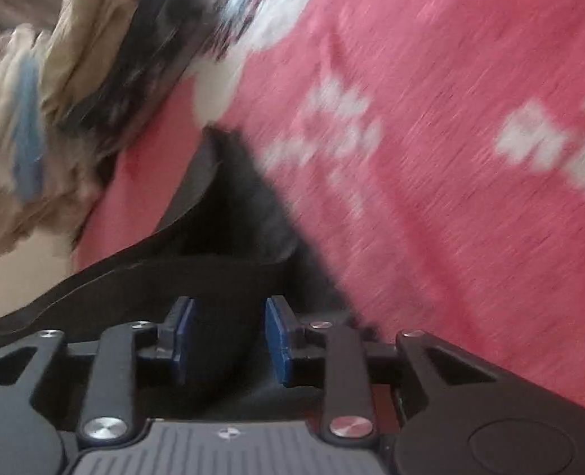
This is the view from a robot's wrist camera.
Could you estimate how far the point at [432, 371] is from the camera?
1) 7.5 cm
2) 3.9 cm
1)
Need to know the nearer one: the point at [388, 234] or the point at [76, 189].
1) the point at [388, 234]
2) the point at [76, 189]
1)
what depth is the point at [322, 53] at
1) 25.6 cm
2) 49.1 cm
1)
